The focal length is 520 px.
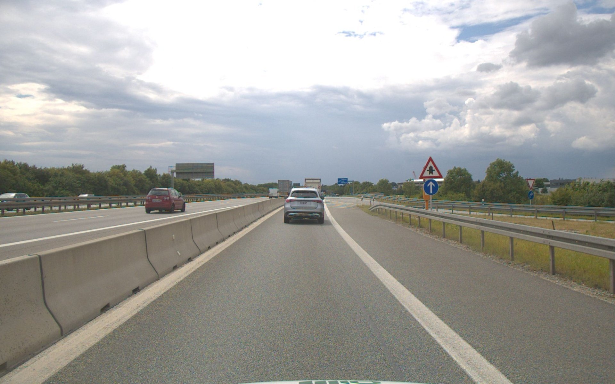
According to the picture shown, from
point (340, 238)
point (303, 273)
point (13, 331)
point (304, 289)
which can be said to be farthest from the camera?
point (340, 238)

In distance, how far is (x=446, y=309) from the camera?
22.0 feet

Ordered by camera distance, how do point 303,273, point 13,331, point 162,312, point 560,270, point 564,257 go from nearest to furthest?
point 13,331
point 162,312
point 303,273
point 560,270
point 564,257

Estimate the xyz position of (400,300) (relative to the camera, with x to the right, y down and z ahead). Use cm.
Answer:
(123, 149, 725)

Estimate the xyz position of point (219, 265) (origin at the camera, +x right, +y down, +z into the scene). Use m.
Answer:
(-1.86, 1.46, 10.40)

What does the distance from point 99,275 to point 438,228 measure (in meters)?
16.5

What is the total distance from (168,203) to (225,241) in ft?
59.9

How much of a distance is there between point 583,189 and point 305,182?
3527cm

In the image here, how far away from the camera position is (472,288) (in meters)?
8.22

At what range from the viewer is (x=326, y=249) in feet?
44.3

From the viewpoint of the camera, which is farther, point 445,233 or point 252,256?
point 445,233

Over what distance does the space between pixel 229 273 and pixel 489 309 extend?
15.4 feet

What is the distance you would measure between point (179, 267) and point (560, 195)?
42.9 meters

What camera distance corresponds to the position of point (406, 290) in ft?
26.1

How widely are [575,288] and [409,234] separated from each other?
10.0 meters

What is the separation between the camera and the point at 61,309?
5.52 metres

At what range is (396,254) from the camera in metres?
12.5

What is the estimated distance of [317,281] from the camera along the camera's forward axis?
339 inches

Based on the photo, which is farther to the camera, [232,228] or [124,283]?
[232,228]

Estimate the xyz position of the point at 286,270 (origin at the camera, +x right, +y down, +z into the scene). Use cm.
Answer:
(-49, 149, 989)

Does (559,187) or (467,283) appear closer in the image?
(467,283)

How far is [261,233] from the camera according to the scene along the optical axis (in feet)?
58.8

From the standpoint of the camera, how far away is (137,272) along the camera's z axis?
7987 mm
